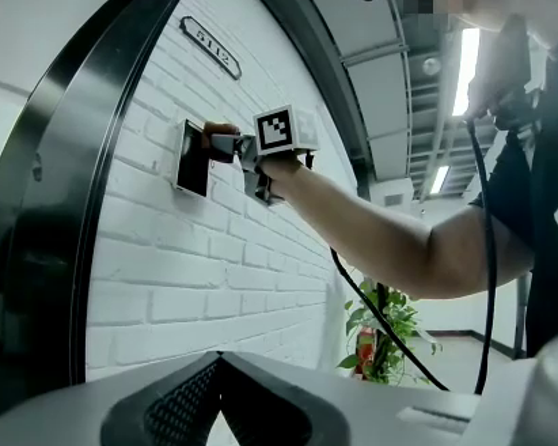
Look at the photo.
### farther from camera: pixel <223, 148> or pixel <113, 124>?
Pixel <223, 148>, by depth.

### Compared with pixel <151, 72>, is pixel <48, 174> closer to the camera? True or false?
true

### Pixel <216, 295> further away than pixel <287, 206>? True or false?
false

### How far away from the viewer does pixel <175, 117> sit? No need to be exact.
The depth is 38 centimetres.

### How far is pixel <48, 174> away from pixel <113, 124>? No need to be exact.
Approximately 13 centimetres.

